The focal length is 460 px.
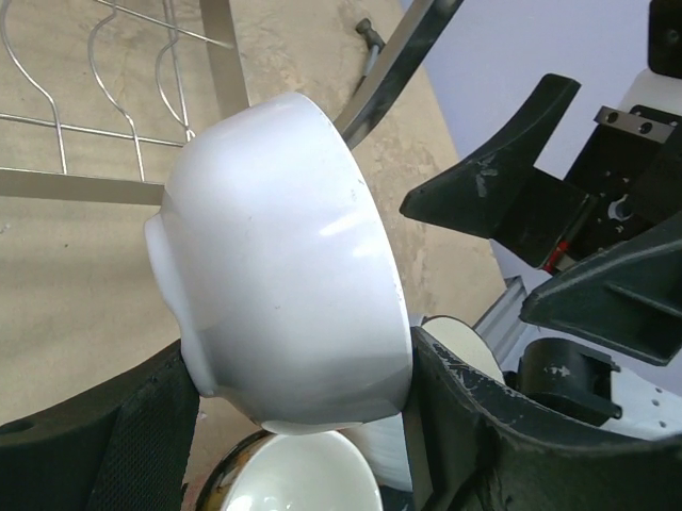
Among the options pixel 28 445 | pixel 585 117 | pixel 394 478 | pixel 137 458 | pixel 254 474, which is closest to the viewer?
pixel 28 445

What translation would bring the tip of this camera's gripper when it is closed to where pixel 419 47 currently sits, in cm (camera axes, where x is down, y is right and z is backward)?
(-12.2, 4.6, -6.4)

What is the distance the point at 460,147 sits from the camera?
701 mm

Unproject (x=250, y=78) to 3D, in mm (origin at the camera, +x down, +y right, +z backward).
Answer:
(-153, -78, -395)

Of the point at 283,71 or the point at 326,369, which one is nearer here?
the point at 326,369

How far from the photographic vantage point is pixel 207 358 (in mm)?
117

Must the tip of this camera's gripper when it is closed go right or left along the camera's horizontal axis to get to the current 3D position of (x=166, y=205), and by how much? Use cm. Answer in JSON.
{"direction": "left", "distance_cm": 3.4}

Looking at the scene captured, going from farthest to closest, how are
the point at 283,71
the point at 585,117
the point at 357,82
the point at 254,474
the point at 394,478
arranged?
the point at 585,117 > the point at 357,82 > the point at 283,71 > the point at 394,478 > the point at 254,474

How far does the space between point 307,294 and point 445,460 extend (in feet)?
0.155

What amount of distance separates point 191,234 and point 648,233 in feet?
0.557

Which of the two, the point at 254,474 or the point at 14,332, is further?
the point at 254,474

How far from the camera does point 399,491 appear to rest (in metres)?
0.308

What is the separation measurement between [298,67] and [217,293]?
39.4 centimetres

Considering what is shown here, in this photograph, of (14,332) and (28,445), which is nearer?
(28,445)

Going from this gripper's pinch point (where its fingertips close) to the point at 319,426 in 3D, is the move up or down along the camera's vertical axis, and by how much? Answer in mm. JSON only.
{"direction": "down", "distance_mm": 19}

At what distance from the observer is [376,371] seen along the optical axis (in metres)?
0.111

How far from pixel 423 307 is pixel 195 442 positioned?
0.985 feet

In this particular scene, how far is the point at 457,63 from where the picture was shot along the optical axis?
67.0 cm

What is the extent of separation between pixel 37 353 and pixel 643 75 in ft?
1.143

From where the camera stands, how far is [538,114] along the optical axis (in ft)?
0.850

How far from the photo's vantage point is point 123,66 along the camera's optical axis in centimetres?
30.5

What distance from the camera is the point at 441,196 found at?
0.253m

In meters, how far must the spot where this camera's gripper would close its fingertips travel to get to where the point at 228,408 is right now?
0.180

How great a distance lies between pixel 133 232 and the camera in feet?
0.924

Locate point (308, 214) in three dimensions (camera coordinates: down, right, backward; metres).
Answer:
(-0.009, -0.007, -0.104)

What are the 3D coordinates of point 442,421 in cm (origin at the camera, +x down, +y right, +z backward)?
(3.7, 2.3, -10.2)
